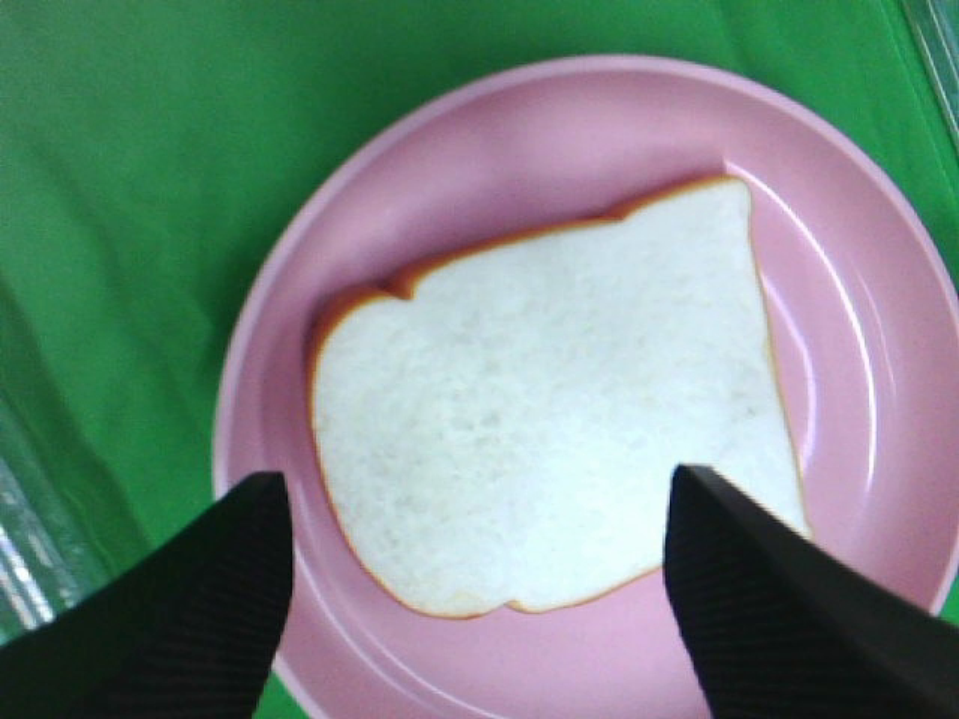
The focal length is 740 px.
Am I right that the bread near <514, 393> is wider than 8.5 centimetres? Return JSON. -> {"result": true}
